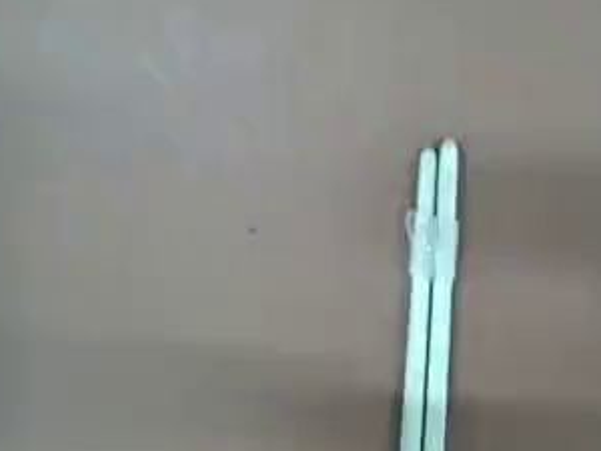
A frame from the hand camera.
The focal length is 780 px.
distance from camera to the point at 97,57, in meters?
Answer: 0.244 meters.
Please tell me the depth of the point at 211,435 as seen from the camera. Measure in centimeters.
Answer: 25.0 centimeters.
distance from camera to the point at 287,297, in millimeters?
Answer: 241 millimeters.
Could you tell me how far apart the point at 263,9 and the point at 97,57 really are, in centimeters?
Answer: 5.2 centimeters.
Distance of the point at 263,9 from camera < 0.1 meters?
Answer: No.
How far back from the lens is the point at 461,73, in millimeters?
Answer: 225 millimeters.
